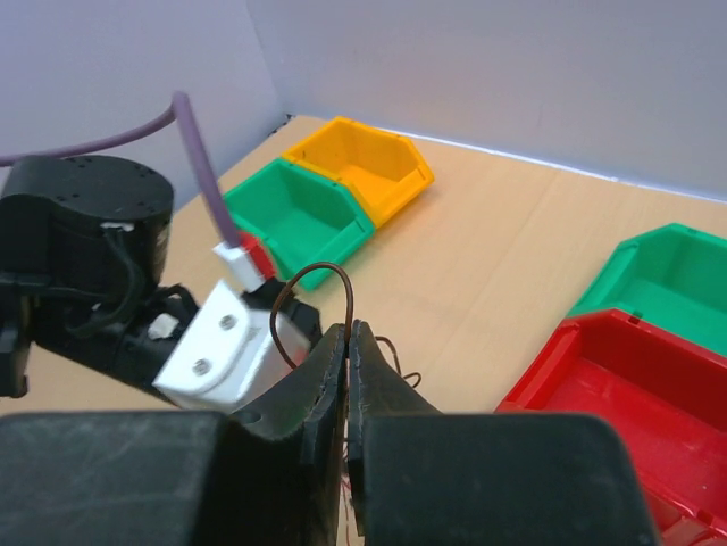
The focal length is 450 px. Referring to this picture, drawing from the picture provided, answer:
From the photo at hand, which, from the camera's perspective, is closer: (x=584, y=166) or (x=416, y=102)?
(x=584, y=166)

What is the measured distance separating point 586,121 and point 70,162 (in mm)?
562

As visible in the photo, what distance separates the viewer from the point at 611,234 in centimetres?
51.9

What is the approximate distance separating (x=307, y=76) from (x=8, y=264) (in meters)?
0.704

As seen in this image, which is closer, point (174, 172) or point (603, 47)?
point (603, 47)

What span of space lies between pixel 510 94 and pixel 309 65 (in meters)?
0.367

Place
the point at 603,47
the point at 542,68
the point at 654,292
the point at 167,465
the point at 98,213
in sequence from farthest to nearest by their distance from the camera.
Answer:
the point at 542,68
the point at 603,47
the point at 654,292
the point at 98,213
the point at 167,465

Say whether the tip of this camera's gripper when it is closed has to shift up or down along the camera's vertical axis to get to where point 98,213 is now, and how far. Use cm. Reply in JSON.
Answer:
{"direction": "up", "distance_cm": 4.6}

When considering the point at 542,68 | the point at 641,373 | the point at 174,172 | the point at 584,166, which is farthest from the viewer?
the point at 174,172

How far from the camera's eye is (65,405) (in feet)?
1.678

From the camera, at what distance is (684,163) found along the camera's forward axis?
0.522 m

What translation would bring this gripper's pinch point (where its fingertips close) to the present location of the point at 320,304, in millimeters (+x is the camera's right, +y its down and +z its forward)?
(-48, 14, 387)

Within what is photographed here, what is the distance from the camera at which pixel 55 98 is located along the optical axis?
59.3cm

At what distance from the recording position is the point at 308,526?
6.6cm

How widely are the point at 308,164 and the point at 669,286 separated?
0.440m

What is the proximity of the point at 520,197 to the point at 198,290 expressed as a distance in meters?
0.444

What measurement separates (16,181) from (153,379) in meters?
0.109

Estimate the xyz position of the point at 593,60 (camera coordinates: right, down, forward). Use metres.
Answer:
(0.260, -0.245, 0.506)

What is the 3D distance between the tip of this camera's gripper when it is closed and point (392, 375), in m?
0.054

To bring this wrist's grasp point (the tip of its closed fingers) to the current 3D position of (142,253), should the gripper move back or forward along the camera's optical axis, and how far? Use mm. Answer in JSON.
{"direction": "forward", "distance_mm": 57}

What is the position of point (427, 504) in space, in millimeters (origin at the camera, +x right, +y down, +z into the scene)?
(4, 15, 30)

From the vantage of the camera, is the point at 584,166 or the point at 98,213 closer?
the point at 98,213

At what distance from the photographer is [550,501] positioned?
3.0 centimetres

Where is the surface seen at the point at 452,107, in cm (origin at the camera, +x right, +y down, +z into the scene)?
(12.9, -25.0, 66.6)

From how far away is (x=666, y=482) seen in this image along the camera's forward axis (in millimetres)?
343

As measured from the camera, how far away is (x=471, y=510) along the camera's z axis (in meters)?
0.030

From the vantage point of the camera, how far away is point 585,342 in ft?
1.325
